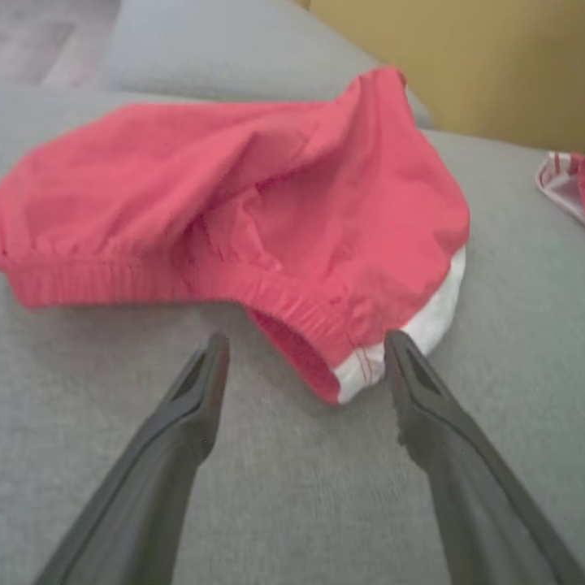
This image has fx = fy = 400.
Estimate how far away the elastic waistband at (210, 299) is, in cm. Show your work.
Physical size ≈ 11.4 cm
Opposite edges: (36, 266), (347, 325)
Size in pixels = √((347 - 36)² + (325 - 266)²) = 317 px
Depth = focal length × physical size / size in pixels = 400 × 11.4 / 317 = 14.4 cm
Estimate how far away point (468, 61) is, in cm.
68.0
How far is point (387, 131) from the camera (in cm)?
28.9
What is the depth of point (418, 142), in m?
0.28
